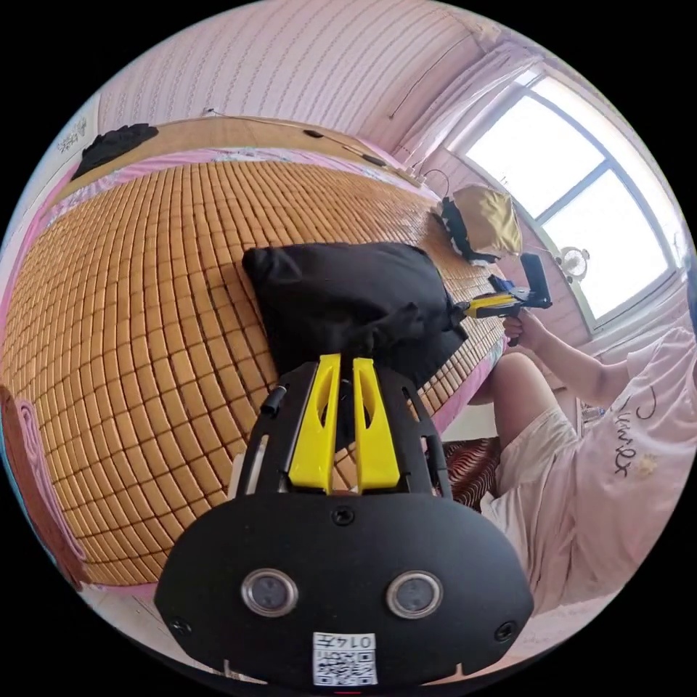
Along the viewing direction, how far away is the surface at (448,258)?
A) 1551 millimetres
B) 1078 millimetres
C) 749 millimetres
C
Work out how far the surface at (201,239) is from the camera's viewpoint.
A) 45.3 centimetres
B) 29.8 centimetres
B
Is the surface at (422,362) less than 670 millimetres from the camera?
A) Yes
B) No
A
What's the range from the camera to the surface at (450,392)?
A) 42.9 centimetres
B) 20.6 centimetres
A
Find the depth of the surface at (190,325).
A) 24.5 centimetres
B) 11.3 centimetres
A
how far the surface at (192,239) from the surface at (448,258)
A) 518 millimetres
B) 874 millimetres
B
